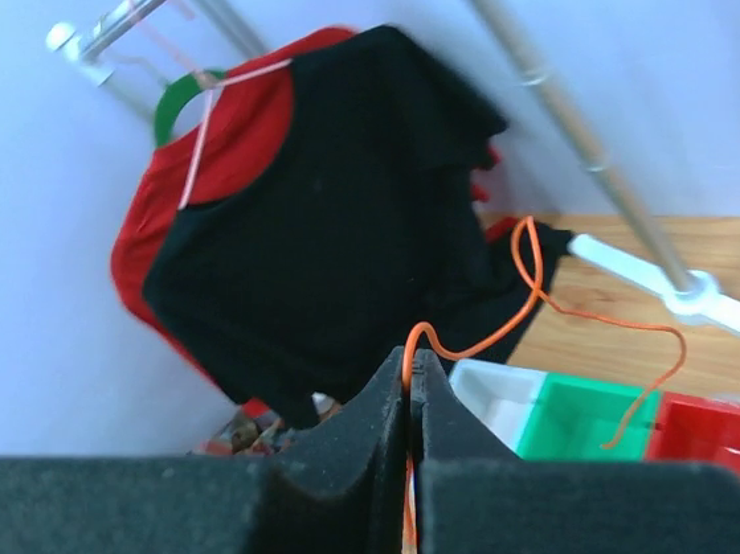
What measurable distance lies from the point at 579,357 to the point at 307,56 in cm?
45.4

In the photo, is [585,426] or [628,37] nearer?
[628,37]

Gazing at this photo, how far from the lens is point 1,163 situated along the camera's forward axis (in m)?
0.73

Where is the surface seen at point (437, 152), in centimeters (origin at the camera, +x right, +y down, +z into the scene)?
(8.5, -15.3, 69.9)

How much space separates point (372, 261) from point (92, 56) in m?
0.38

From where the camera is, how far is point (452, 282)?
0.82 m

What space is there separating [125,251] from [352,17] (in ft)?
1.29

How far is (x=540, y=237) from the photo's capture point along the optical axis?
76.3 centimetres

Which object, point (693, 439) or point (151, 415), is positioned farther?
point (151, 415)

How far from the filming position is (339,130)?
0.65 meters

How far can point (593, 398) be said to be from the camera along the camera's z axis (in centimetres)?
54.4

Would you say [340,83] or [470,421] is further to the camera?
[340,83]

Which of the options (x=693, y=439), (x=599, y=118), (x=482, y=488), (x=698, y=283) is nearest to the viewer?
(x=482, y=488)

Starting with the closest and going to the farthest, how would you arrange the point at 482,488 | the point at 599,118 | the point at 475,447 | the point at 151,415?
the point at 482,488, the point at 475,447, the point at 599,118, the point at 151,415

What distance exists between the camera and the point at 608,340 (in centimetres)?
64.2

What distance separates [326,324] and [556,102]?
1.356 ft

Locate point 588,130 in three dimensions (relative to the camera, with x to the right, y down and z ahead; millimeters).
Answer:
(172, -116, 431)

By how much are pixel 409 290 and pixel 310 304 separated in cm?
16.3

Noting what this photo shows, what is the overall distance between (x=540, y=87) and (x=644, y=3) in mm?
190

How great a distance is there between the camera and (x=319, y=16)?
760mm

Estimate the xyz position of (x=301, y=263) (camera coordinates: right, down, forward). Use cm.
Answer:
(-7.7, -1.5, 67.1)

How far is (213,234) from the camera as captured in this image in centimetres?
59.7

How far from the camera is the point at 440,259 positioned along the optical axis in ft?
2.64
